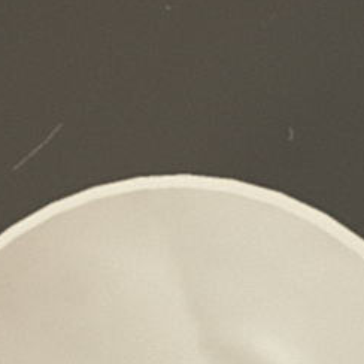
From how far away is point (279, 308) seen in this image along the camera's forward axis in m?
0.195

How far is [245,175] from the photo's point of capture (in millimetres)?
232

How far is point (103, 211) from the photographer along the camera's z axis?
0.186 metres

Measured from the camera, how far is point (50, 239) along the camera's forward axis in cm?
18.7

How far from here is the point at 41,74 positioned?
26.4 centimetres

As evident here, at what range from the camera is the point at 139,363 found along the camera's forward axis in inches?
8.19

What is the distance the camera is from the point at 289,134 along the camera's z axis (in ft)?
0.772

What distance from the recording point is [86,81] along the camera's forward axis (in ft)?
0.848

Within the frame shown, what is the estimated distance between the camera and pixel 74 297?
200mm
